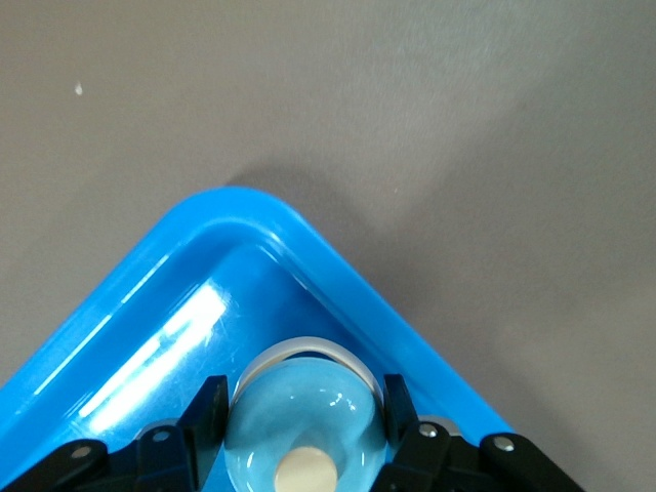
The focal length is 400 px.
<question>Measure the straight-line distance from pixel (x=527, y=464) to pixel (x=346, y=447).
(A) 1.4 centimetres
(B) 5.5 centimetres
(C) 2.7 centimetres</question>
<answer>B</answer>
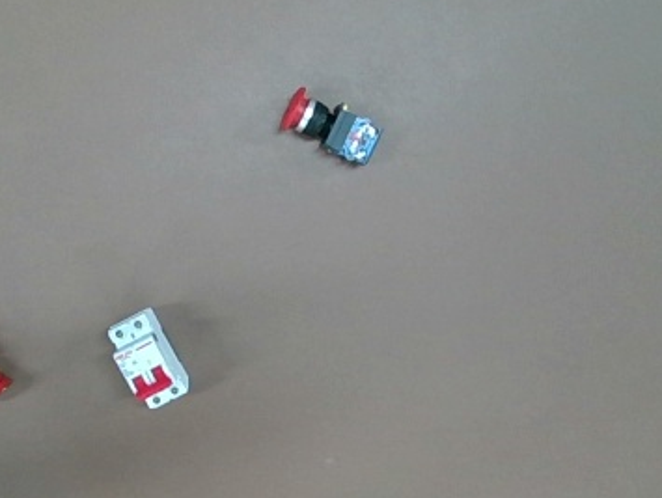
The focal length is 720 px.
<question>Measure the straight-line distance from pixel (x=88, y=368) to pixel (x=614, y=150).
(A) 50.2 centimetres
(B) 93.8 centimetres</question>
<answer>A</answer>
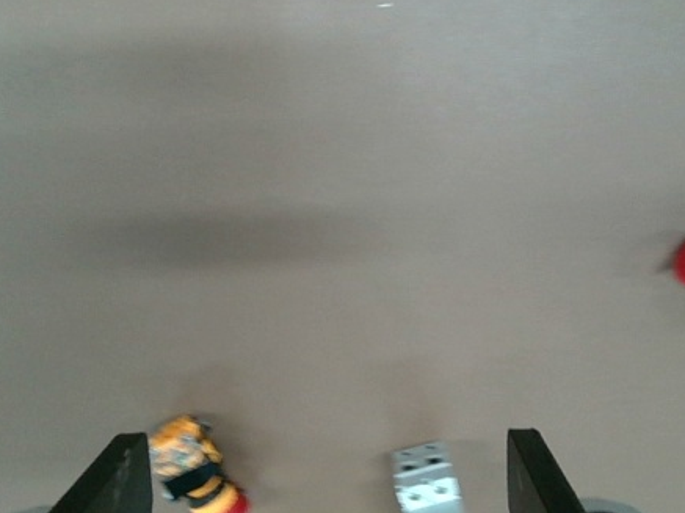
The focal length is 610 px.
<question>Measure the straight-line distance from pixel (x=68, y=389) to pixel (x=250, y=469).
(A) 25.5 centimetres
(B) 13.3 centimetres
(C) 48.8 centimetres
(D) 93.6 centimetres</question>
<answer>B</answer>
